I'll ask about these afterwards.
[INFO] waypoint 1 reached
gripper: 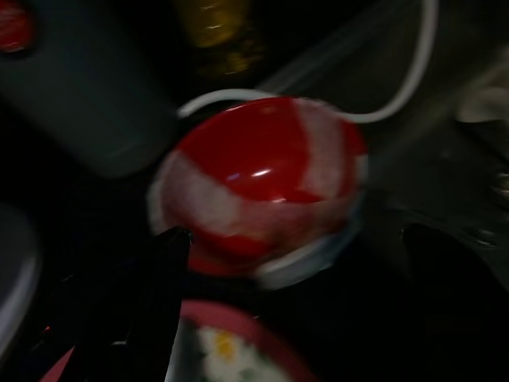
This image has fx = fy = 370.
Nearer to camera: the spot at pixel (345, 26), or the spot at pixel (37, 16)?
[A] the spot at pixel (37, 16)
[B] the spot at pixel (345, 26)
A
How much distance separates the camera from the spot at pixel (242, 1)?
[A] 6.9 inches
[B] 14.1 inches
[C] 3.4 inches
B
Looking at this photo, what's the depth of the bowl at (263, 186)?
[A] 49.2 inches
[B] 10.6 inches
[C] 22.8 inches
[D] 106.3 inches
B
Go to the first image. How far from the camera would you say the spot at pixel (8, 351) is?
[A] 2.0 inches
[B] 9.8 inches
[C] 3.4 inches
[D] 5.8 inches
B
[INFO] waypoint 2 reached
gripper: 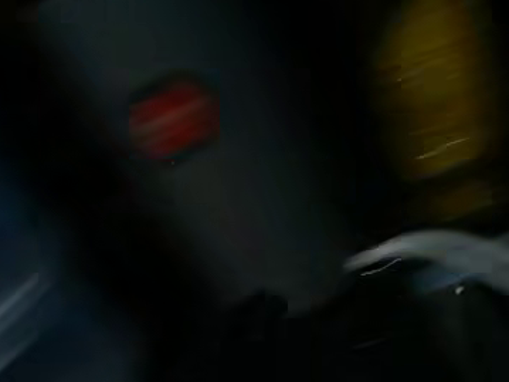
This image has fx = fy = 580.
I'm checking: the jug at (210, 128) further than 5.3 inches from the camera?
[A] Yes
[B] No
A
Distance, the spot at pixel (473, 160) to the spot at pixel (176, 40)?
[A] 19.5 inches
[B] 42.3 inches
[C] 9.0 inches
C
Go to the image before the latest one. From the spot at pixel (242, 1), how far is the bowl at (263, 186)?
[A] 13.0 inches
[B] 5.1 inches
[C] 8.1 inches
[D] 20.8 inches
C
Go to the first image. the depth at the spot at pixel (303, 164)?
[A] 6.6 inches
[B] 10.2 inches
B
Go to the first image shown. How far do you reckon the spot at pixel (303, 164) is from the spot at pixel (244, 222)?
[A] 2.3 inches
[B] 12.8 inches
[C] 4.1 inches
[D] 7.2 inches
A
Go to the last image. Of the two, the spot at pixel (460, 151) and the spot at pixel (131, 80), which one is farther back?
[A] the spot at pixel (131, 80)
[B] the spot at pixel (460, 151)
B
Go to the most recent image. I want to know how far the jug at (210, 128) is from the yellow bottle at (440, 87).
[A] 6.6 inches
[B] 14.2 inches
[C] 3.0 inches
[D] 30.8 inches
A
